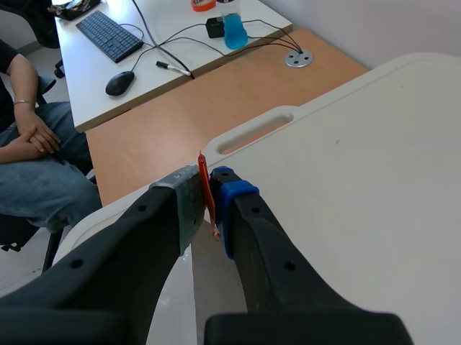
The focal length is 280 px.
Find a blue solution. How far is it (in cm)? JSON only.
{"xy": [235, 37], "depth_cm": 81.1}
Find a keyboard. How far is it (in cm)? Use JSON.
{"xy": [114, 39], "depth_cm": 96.9}
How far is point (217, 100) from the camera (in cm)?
72.2
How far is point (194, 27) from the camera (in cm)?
93.0
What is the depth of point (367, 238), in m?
0.251
